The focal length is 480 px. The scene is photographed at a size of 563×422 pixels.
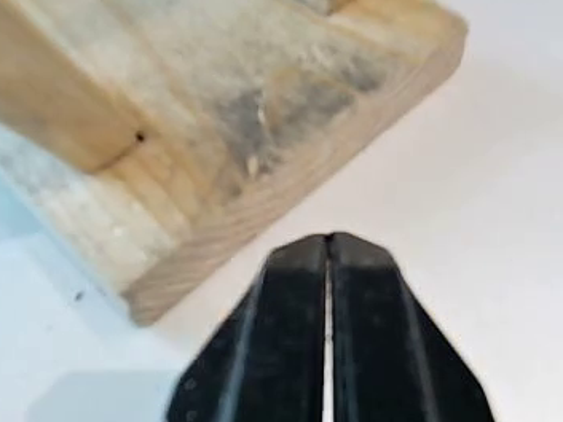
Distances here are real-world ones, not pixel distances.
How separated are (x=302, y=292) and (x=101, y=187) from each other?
8.5 centimetres

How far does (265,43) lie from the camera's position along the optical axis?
166mm

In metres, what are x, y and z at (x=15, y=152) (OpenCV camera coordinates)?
(-0.076, -0.017, 0.145)

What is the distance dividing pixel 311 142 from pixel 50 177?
74 millimetres

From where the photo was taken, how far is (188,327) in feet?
0.45

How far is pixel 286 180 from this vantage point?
5.76 inches

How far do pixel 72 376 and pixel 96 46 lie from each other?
9.9cm

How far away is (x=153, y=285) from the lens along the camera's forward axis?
0.13 m

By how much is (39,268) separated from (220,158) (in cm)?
6.2

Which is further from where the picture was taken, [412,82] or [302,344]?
[412,82]

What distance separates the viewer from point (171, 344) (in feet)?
0.44

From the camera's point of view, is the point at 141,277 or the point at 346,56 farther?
the point at 346,56

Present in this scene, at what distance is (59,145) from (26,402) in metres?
0.07

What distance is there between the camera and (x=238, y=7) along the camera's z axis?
170 millimetres

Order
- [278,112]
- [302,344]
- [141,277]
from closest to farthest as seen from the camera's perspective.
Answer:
[302,344]
[141,277]
[278,112]

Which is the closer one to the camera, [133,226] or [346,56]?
[133,226]

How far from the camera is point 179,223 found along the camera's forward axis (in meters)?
0.13

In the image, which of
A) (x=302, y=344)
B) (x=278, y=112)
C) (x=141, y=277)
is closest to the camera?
(x=302, y=344)

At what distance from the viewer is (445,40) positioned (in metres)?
0.17

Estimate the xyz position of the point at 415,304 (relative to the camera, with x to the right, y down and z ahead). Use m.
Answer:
(0.020, 0.014, 0.071)

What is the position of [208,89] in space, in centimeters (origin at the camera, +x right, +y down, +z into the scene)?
(-2.2, -3.7, 15.0)

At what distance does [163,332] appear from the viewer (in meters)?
0.14

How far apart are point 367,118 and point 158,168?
0.07 m
